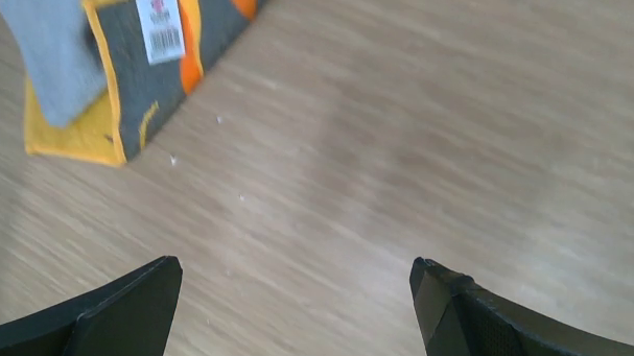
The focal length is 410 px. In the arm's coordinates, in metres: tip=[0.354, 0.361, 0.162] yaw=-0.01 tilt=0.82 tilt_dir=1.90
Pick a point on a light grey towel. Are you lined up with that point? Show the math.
Light grey towel: pixel (39, 3)
Going straight down, the gripper lands at: (366, 217)
Gap right in the picture ~ -0.270 m
Gap up in the picture ~ 0.165 m
Picture right, in the arm's axes = (cos(yaw), sin(yaw)) = (cos(-0.01), sin(-0.01)) = (1.000, -0.010)
Picture up, in the arm's axes = (-sin(yaw), cos(yaw)) = (0.010, 1.000)
Move = gap right * picture right + gap up * picture up = -0.270 * (1.000, -0.010) + 0.165 * (0.010, 1.000) = (-0.268, 0.168) m
New position = tip + move = (0.354, 0.361) + (-0.268, 0.168) = (0.086, 0.529) m
Distance to move = sqrt((-0.268)**2 + 0.168**2) = 0.316 m
Lined up (within 0.02 m)? 0.316 >= 0.02, so no
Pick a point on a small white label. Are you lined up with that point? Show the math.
Small white label: pixel (157, 6)
Going straight down, the gripper lands at: (366, 217)
Gap right in the picture ~ -0.151 m
Gap up in the picture ~ 0.148 m
Picture right, in the arm's axes = (cos(yaw), sin(yaw)) = (cos(-0.01), sin(-0.01)) = (1.000, -0.010)
Picture up, in the arm's axes = (-sin(yaw), cos(yaw)) = (0.010, 1.000)
Move = gap right * picture right + gap up * picture up = -0.151 * (1.000, -0.010) + 0.148 * (0.010, 1.000) = (-0.150, 0.150) m
New position = tip + move = (0.354, 0.361) + (-0.150, 0.150) = (0.204, 0.511) m
Distance to move = sqrt((-0.150)**2 + 0.150**2) = 0.212 m
Lined up (within 0.02 m)? 0.212 >= 0.02, so no
